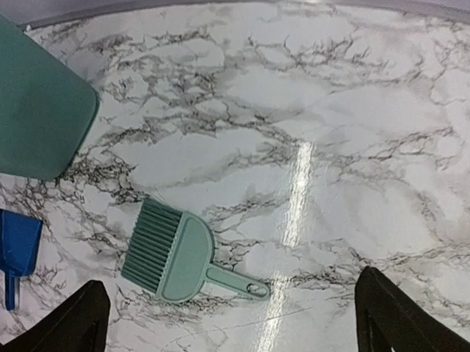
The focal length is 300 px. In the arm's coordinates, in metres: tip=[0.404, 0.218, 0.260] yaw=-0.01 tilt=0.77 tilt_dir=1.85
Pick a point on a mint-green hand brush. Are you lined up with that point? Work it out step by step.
Mint-green hand brush: pixel (170, 253)
Going straight down, the gripper lands at: (281, 249)
Offset right in the picture: about -0.136 m
Offset up in the picture: about -0.003 m
Picture right, in the arm's axes = (cos(yaw), sin(yaw)) = (cos(-0.01), sin(-0.01)) = (1.000, -0.010)
Picture up, in the arm's axes = (-sin(yaw), cos(yaw)) = (0.010, 1.000)
Move = offset right * picture right + offset up * picture up = -0.136 * (1.000, -0.010) + (-0.003) * (0.010, 1.000) = (-0.136, -0.002) m
Target = tip + move = (0.404, 0.218) + (-0.136, -0.002) = (0.268, 0.216) m
Distance to move = sqrt((-0.136)^2 + (-0.002)^2) = 0.136 m
Lined up (within 0.02 m)? 0.136 >= 0.02, so no
